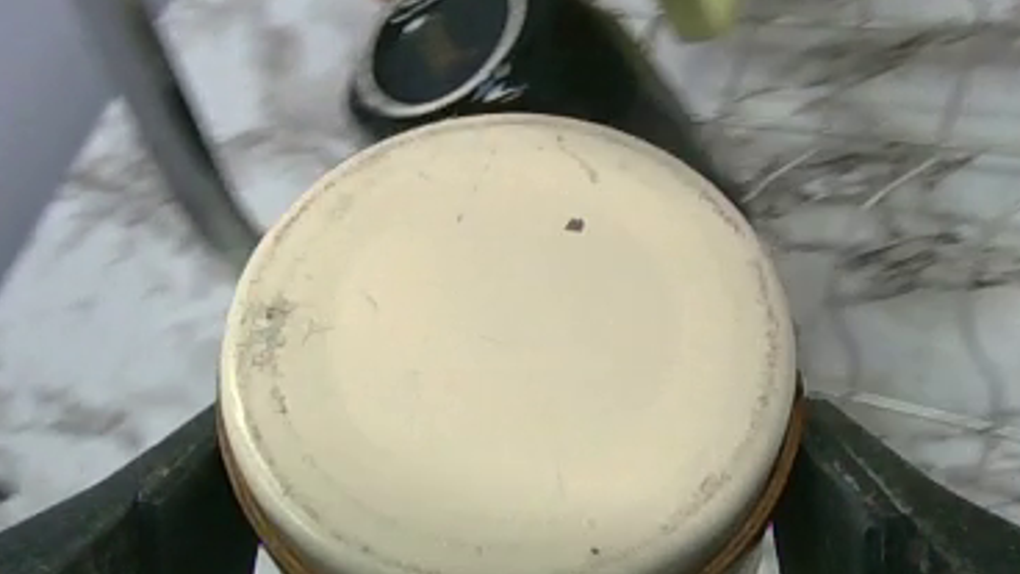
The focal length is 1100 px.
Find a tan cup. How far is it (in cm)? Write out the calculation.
Location: (508, 336)
Edge pixels: (275, 567), (792, 331)
Apparent size = sqrt((792 - 275)**2 + (567 - 331)**2) = 568 px
Real size ~ 6.0 cm
Depth = focal length * real size / apparent size = 1100 * 6.0 / 568 = 11.6 cm
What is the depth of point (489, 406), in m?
0.113
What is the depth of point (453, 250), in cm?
12.5
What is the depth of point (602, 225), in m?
0.127
